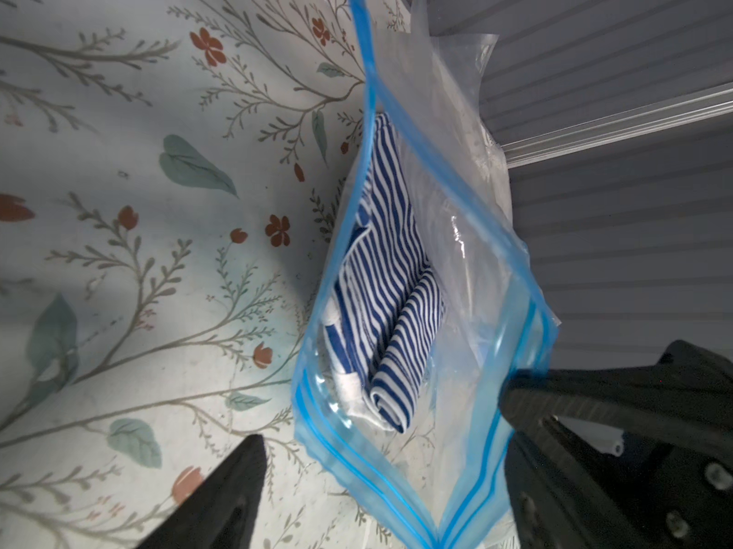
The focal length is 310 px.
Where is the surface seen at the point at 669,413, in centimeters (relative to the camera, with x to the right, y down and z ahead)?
(9.3, 4.0, 8.9)

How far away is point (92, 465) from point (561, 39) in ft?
1.874

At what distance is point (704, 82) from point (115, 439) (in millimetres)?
798

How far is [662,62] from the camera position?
1.396 ft

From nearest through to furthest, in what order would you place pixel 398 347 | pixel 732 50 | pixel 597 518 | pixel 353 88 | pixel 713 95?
pixel 597 518 < pixel 398 347 < pixel 353 88 < pixel 732 50 < pixel 713 95

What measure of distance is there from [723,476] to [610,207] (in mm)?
646

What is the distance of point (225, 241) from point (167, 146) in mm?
40

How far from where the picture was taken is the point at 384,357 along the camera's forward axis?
6.32 inches

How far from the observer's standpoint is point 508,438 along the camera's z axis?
12.4 cm

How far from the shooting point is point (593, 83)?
47.6 centimetres

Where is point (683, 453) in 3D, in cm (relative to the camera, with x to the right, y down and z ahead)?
(9.9, 5.2, 9.1)

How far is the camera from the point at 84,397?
0.338ft

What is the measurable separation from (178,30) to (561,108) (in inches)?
24.58

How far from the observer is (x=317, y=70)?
19.7 centimetres

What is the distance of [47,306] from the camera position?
9.8 centimetres

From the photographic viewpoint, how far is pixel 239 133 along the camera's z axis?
0.496 ft

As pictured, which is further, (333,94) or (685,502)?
(333,94)

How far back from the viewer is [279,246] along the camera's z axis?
166 millimetres

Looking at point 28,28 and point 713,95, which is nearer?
point 28,28

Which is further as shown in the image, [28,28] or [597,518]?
[28,28]

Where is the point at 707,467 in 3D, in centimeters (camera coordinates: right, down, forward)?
(10.0, 5.3, 8.4)

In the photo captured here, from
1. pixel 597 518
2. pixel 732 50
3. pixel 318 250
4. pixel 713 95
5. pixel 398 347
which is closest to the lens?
pixel 597 518

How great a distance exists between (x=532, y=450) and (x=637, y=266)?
655mm
